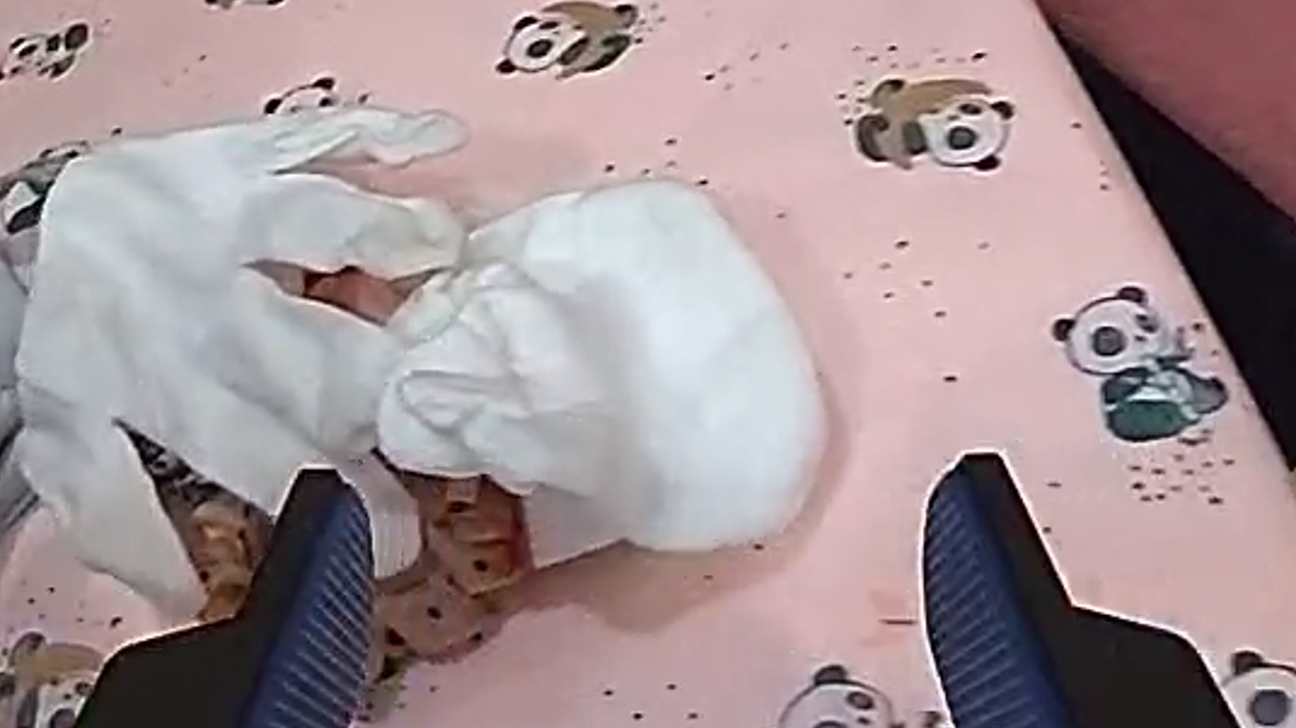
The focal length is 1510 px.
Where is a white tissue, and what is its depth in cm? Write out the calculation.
Location: (615, 364)
Edges: (378, 398), (806, 350)
Size in the image = sqrt((806 - 378)^2 + (398 - 350)^2) = 431 px
Physical size ≈ 7.6 cm
Distance = focal length * physical size / size in the image = 1510 * 7.6 / 431 = 26.6 cm
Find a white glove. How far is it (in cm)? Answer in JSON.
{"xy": [158, 332], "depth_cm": 28.2}
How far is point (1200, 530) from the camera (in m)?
0.243
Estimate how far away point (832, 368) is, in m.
0.289
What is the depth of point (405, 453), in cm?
24.6
